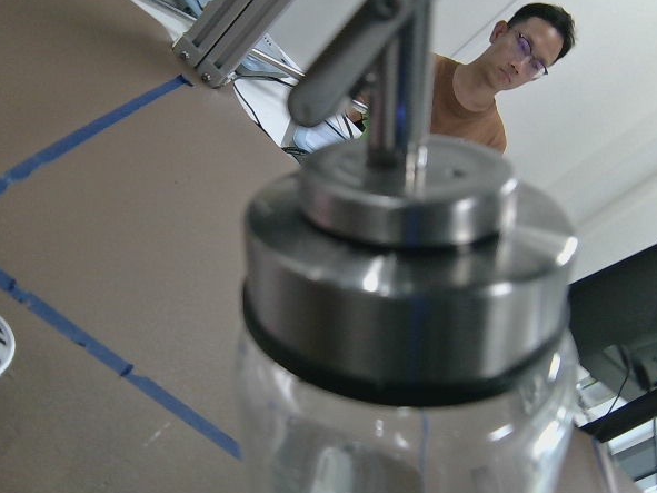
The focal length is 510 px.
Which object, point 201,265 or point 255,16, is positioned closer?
point 201,265

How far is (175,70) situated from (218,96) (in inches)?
2.28

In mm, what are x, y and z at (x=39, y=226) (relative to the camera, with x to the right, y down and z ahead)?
(-179, -12, 321)

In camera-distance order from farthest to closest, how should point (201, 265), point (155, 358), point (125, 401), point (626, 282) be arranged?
point (626, 282), point (201, 265), point (155, 358), point (125, 401)

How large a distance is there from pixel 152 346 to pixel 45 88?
0.743ft

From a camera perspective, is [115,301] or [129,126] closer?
[115,301]

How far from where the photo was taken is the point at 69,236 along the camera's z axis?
33.3 centimetres

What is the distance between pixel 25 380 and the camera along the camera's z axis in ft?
0.852

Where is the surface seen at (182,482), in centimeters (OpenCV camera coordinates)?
(-8.1, 13.1, 28.8)

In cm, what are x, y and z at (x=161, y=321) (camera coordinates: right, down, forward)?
(-11.1, 5.0, 34.6)

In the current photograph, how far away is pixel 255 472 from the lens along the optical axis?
0.278m

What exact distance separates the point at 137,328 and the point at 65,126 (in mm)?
175

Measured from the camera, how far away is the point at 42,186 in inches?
13.45

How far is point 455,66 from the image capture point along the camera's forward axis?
1.542 m

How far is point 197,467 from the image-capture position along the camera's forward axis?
0.984ft

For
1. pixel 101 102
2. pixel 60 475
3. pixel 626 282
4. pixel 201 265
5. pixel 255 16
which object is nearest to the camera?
pixel 60 475

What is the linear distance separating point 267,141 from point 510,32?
1.099 m

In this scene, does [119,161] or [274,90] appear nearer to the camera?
[119,161]

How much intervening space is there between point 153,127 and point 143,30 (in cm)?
16.6

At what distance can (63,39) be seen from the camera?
0.455 meters

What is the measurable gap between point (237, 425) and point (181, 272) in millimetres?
121

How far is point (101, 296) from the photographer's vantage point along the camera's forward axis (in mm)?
323

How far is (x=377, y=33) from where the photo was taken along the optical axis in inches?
8.48
